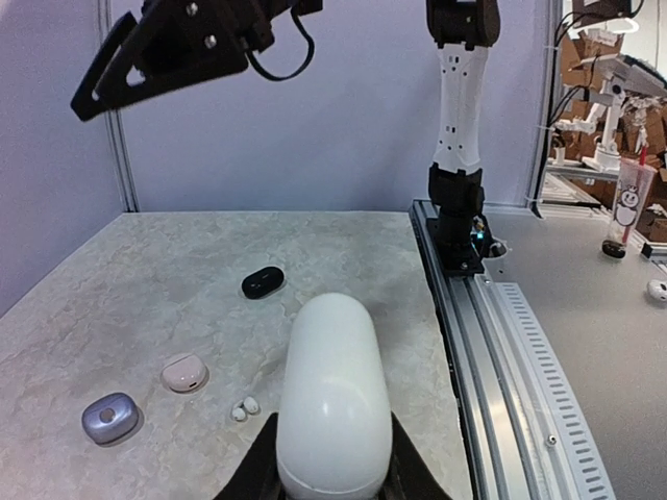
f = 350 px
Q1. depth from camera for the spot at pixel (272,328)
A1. It's roughly 43.4 centimetres from the lens.

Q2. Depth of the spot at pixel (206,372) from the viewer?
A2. Estimated at 36.5 centimetres.

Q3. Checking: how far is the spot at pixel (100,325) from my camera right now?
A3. The camera is 42.6 centimetres from the spot at pixel (100,325).

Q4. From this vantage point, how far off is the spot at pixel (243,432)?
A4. I'd say 29.8 centimetres.

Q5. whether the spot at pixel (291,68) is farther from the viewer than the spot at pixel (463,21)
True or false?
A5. True.

